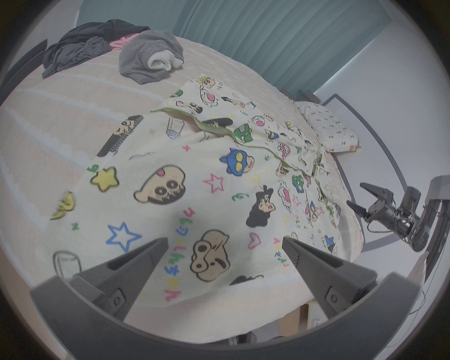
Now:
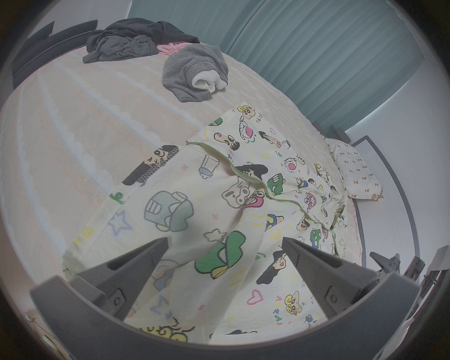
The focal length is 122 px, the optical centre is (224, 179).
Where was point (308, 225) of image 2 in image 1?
[287, 171]
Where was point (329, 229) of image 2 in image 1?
[311, 175]
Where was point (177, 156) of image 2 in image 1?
[143, 122]
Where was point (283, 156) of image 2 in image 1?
[249, 114]
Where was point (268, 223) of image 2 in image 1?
[244, 168]
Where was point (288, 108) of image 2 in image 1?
[252, 78]
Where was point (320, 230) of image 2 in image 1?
[301, 176]
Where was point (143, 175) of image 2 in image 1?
[114, 145]
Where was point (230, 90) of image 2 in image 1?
[187, 67]
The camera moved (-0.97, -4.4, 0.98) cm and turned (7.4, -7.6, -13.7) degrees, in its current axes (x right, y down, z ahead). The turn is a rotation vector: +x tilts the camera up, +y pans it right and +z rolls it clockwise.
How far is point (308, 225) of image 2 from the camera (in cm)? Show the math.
Same point in image 1: (287, 171)
Lens distortion: too large to triangulate
Depth by eye ≈ 20.9 cm
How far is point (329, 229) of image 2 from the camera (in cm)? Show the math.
Same point in image 1: (311, 175)
Lens distortion: too large to triangulate
Depth by eye ≈ 24.5 cm
